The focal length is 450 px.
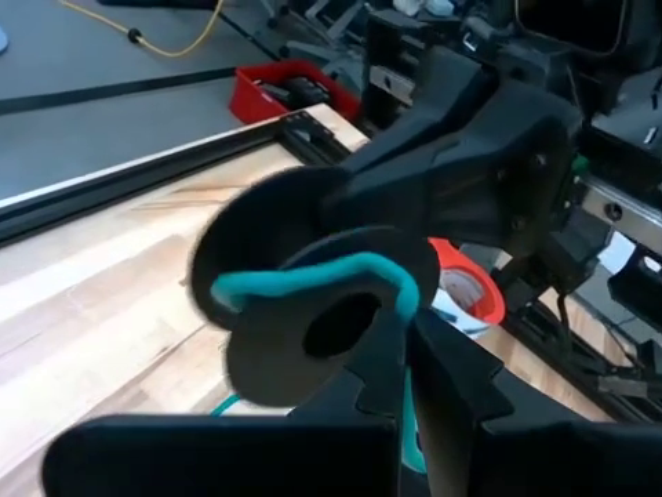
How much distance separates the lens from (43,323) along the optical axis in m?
0.317

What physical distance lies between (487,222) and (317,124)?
514 millimetres

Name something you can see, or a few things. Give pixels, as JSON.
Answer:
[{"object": "green cord", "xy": [410, 423]}, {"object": "teal-green cord", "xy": [324, 280]}]

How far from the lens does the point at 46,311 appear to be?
1.062ft

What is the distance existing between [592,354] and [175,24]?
8.807ft

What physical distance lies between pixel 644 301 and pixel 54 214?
391mm

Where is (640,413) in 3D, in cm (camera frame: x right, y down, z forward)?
(38.6, 20.5, 53.0)

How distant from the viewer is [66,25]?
205.0 centimetres

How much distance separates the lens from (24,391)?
0.284m

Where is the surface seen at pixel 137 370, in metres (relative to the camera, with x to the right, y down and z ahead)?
(-0.137, 0.087, 0.323)

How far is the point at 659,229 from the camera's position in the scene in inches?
5.03

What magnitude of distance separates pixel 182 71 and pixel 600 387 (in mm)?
2256

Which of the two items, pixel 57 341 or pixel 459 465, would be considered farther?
pixel 57 341

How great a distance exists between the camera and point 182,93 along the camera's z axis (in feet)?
6.854

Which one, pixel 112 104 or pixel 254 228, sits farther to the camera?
pixel 112 104

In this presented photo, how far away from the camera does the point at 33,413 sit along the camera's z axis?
27.8 centimetres

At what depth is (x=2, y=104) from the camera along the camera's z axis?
1553mm

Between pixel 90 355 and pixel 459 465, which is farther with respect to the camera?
pixel 90 355
